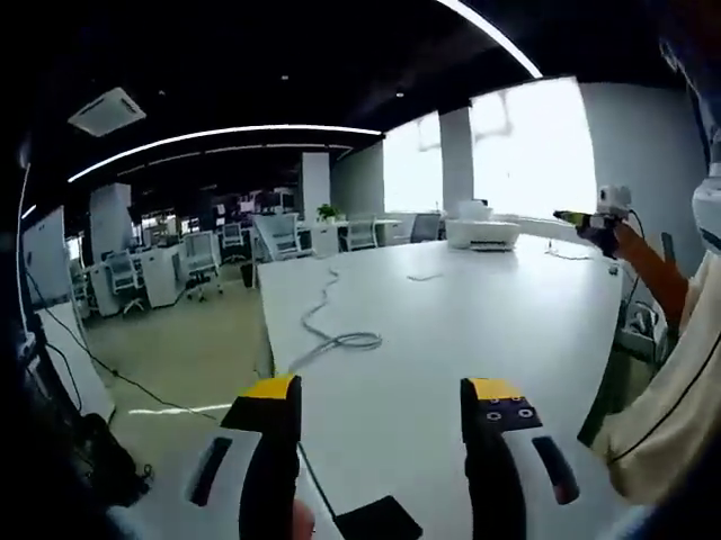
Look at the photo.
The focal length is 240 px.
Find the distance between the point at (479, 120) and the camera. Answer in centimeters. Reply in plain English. The distance between the lens and the point at (479, 120) is 267.2 centimeters.
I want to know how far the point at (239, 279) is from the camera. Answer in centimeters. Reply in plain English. The distance from the camera to the point at (239, 279) is 359.3 centimeters.
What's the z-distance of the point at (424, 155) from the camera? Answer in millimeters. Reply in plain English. The depth of the point at (424, 155) is 3785 millimeters.
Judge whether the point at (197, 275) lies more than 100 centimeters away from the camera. Yes
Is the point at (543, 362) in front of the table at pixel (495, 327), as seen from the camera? Yes
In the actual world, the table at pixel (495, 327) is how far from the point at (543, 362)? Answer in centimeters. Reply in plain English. A straight line from the table at pixel (495, 327) to the point at (543, 362) would be 13.8 centimeters long.
